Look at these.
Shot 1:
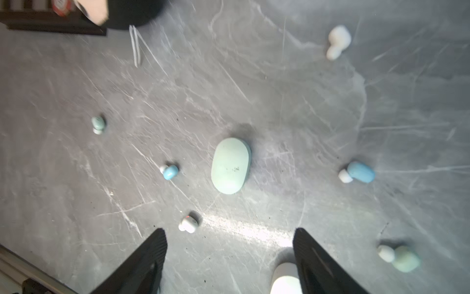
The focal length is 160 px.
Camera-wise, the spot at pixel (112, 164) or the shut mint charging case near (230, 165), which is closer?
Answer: The shut mint charging case near (230, 165).
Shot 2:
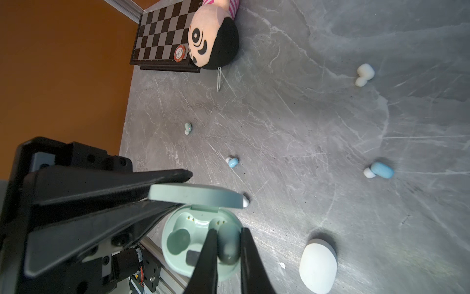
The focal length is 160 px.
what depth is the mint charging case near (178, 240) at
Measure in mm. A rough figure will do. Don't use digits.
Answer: One hundred thirteen millimetres.
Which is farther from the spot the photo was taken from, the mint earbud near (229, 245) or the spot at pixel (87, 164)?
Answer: The spot at pixel (87, 164).
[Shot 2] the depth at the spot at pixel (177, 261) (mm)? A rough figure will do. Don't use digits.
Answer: One hundred seven millimetres.
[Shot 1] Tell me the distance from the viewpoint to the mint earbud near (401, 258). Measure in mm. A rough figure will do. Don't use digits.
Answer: One hundred forty-seven millimetres.
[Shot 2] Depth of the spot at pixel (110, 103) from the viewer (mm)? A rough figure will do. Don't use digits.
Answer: Six hundred thirty-one millimetres.
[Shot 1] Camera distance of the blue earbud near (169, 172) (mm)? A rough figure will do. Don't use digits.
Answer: Two hundred twenty millimetres.
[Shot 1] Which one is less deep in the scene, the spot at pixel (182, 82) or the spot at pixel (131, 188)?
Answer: The spot at pixel (182, 82).
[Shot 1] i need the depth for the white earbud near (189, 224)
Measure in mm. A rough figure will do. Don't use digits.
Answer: Two hundred thirteen millimetres.
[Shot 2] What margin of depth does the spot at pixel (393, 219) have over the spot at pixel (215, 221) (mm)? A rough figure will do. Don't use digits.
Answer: Eighty-seven millimetres.
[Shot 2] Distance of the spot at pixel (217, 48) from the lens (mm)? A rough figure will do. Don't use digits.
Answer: Two hundred ninety-seven millimetres.
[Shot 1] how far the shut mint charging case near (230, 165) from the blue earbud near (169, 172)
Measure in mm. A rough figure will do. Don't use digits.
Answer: Ninety-three millimetres.
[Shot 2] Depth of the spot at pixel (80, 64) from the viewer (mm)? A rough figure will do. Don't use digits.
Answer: Five hundred fifty-four millimetres.
